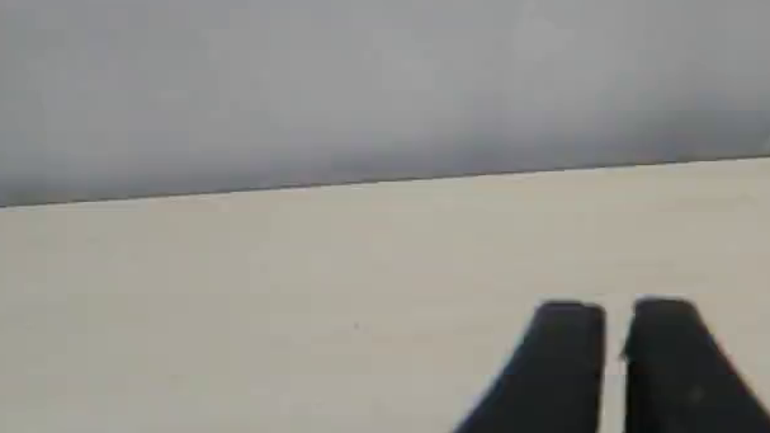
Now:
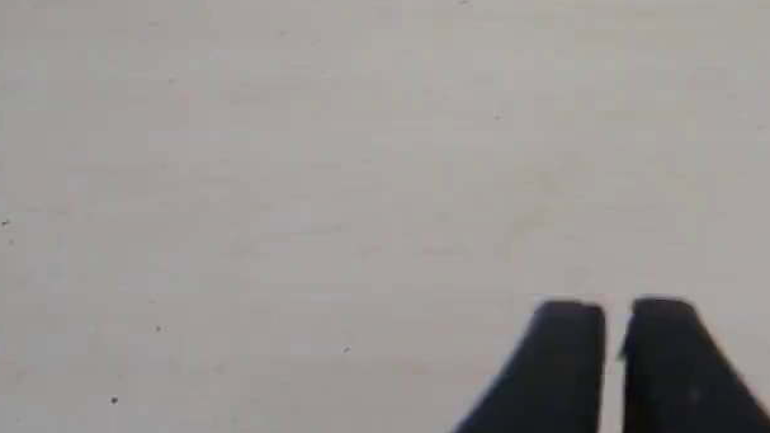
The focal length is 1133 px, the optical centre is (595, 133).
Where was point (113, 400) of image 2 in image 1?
out of view
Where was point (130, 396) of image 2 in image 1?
out of view
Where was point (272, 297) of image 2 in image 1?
out of view
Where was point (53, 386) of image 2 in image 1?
out of view
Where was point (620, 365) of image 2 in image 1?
on the gripper
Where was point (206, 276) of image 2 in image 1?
out of view
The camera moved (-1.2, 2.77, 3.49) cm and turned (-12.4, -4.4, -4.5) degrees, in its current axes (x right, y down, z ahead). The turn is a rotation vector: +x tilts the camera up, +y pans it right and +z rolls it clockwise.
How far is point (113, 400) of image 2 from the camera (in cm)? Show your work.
In image 1: out of view, so can't triangulate
Depth by eye ≈ 33.4 cm
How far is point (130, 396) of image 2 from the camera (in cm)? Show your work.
In image 1: out of view, so can't triangulate
Depth by eye ≈ 33.5 cm
